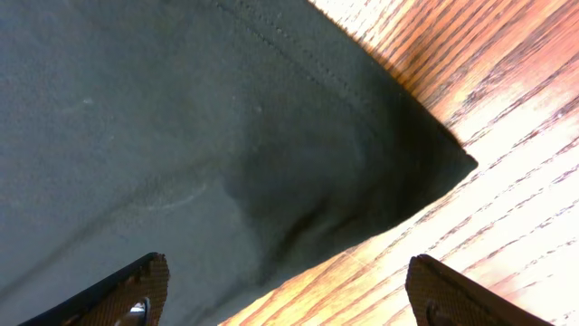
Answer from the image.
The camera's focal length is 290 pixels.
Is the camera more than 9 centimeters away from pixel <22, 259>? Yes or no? Yes
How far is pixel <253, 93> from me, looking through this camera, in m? Looks like 0.115 meters.
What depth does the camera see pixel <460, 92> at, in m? Approximately 0.098 meters.
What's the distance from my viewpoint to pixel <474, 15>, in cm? Its depth is about 8.8 centimeters.
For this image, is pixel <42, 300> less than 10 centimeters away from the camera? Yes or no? No
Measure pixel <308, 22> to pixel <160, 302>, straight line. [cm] My estimate is 10.3 centimeters.
